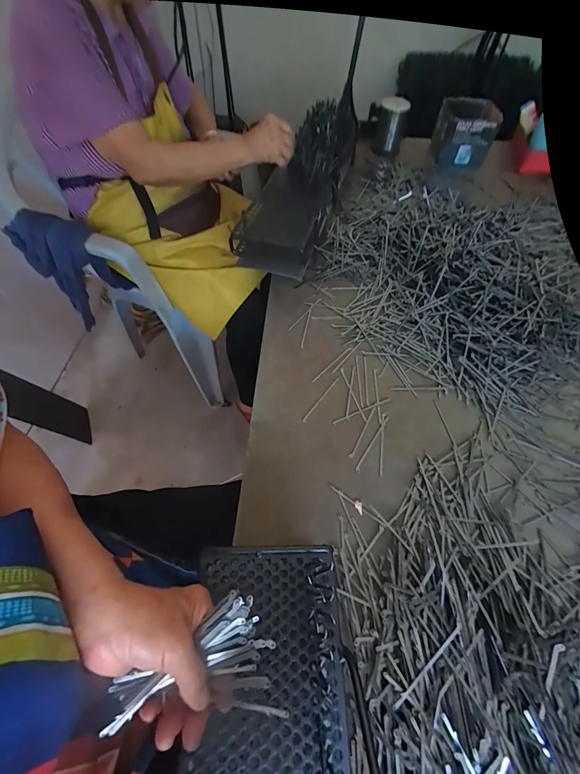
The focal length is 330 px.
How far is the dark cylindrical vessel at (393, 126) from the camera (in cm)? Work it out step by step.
Endpoints: (396, 96), (380, 156)
Actual size ≈ 16.8 cm
Size in pixels = √((396 - 380)² + (156 - 96)²) = 62 px
Distance = focal length · actual size / size in pixels = 330 · 16.8 / 62 = 89.4 cm
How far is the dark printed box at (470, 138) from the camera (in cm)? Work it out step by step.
Endpoints: (465, 96), (465, 169)
Actual size ≈ 19.7 cm
Size in pixels = 169 - 96 = 73 px
Distance = focal length · actual size / size in pixels = 330 · 19.7 / 73 = 89.1 cm
